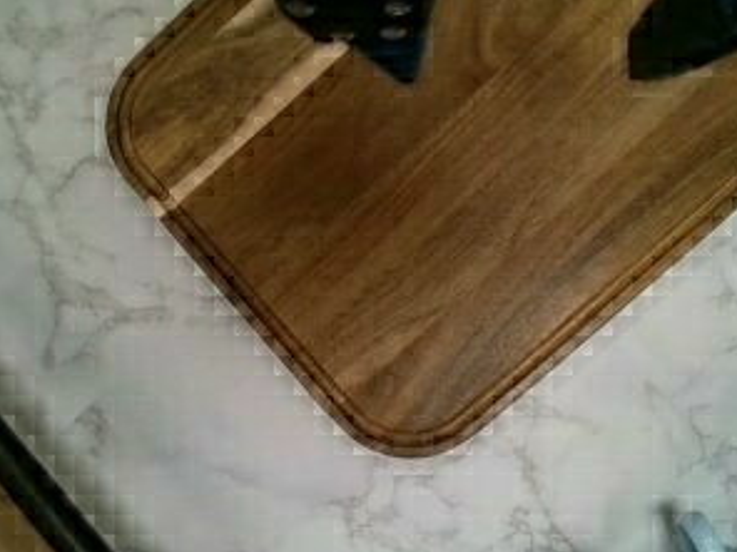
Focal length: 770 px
please estimate depth for the surface at (578, 312)

17 inches

Is the surface at (173, 244) or is the surface at (70, 535) the farther one from the camera?

the surface at (173, 244)

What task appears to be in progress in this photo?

No specific task is evident, although the dark gripper jaws are positioned over a wooden board.

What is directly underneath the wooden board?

A white marble-patterned surface

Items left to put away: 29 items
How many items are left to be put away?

29 items

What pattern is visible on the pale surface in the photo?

The pale surface has a marble-like pattern of irregular grey veins.

How far is the walnut cutting board located at (459, 227) from where the picture was taken?

18 inches

